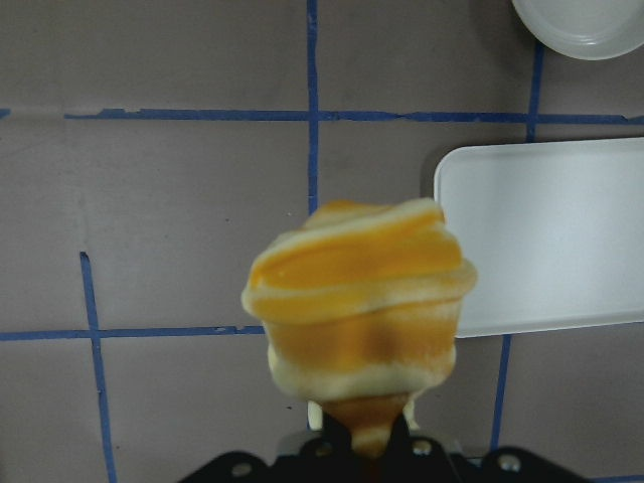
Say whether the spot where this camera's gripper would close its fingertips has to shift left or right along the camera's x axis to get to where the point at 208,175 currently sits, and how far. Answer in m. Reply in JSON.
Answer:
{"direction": "left", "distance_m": 0.129}

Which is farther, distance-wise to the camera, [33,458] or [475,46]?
[33,458]

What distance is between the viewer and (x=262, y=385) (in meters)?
0.54

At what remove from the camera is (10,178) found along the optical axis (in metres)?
0.46

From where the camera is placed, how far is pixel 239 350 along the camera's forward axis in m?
0.52

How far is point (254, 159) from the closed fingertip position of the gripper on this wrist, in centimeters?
35.4

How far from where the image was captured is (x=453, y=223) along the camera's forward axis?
501 mm

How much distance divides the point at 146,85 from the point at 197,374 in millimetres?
312

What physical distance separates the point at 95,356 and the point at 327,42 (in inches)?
16.22

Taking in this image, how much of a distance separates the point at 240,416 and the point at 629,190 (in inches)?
19.79

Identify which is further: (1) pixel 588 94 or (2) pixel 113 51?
(1) pixel 588 94

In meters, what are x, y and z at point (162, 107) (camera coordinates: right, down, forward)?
(-0.158, -0.132, 0.458)

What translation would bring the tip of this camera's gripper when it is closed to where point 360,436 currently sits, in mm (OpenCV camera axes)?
(-2, -5, -34)

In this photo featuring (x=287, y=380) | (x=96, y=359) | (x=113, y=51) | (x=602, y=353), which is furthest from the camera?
(x=602, y=353)

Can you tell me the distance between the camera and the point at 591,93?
1.599 feet

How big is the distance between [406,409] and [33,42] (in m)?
0.48

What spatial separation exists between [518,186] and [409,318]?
0.43 metres

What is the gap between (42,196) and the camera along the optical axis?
468 mm

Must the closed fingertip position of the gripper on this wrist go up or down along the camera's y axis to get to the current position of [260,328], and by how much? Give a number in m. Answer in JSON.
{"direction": "down", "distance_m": 0.038}

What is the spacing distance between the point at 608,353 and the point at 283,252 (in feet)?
1.87

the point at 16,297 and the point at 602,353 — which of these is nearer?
the point at 16,297

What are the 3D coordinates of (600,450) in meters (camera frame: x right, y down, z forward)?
(0.351, 0.266, 0.592)

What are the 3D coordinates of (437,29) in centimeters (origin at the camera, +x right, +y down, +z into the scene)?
(11.1, -20.9, 46.0)

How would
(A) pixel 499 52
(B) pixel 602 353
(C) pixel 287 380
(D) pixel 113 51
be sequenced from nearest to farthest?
(C) pixel 287 380 → (D) pixel 113 51 → (A) pixel 499 52 → (B) pixel 602 353

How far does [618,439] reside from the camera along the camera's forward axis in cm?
59.0

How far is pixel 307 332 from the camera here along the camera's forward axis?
4.75 inches

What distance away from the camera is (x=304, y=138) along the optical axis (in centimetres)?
47.3
